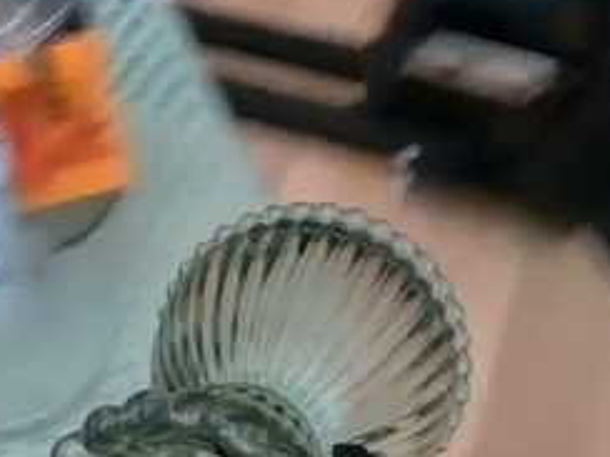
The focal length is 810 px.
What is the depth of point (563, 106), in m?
0.244
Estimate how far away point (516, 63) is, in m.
0.235
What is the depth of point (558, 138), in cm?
25.1
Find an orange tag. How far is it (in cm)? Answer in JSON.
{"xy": [43, 91], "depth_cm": 22.4}
